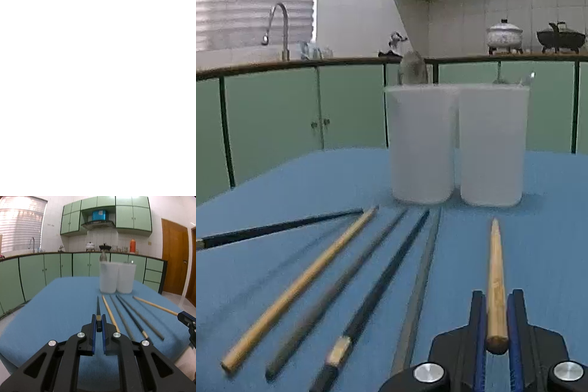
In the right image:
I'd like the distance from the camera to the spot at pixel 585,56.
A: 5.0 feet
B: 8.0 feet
A
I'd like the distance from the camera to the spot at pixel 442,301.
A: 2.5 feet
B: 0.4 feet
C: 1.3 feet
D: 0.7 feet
D
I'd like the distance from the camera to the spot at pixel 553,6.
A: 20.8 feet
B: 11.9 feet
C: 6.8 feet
C
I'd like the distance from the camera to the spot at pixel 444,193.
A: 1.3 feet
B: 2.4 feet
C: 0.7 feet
A
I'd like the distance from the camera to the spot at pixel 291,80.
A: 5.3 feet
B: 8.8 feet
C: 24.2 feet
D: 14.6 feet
A
